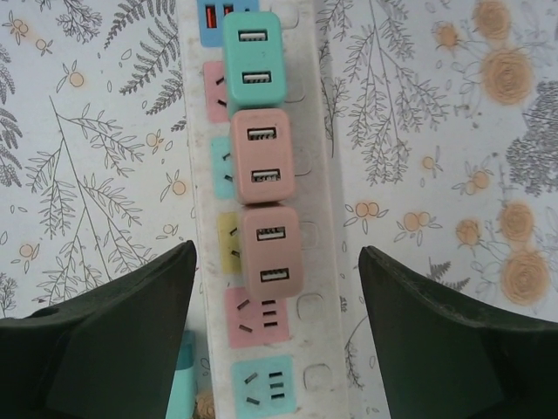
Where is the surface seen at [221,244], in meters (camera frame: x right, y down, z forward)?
(-0.033, 0.020, 0.190)

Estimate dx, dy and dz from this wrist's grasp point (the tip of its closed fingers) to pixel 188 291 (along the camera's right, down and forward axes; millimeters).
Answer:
(-35, 15, -11)

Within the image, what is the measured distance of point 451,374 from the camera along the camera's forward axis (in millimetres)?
69

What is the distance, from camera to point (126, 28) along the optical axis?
210 mm

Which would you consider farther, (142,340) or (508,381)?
(142,340)

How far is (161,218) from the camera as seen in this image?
0.214 m

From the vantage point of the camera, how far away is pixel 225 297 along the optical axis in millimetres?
190

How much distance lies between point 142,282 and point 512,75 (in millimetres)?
283

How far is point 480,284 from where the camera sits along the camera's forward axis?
0.807 ft

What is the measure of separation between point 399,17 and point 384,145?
0.295ft

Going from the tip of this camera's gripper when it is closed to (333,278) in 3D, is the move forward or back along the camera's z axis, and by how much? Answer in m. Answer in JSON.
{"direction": "forward", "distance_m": 0.050}

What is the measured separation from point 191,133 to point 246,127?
54 mm

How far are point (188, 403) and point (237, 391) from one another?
0.097 ft

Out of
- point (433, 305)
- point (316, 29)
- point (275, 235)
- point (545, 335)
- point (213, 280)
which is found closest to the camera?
point (545, 335)

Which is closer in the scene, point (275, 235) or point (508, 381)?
point (508, 381)

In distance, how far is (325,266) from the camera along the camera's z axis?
0.198 meters

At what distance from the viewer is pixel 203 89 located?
0.188 meters

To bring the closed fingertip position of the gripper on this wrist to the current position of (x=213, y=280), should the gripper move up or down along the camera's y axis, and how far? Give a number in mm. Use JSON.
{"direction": "down", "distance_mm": 21}

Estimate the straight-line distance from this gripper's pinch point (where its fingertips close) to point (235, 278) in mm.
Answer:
52

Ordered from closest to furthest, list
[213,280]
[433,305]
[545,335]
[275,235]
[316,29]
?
[545,335] → [433,305] → [275,235] → [213,280] → [316,29]

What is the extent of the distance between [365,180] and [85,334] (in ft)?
0.647

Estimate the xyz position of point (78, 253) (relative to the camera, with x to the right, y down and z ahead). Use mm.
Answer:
(-124, 28, 208)

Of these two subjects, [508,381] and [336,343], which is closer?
[508,381]

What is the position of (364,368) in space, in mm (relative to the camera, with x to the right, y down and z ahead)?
(57, 110, 234)

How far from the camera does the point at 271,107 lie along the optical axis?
153 millimetres

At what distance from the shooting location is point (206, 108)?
18.8cm

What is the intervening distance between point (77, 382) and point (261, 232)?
9.2 centimetres
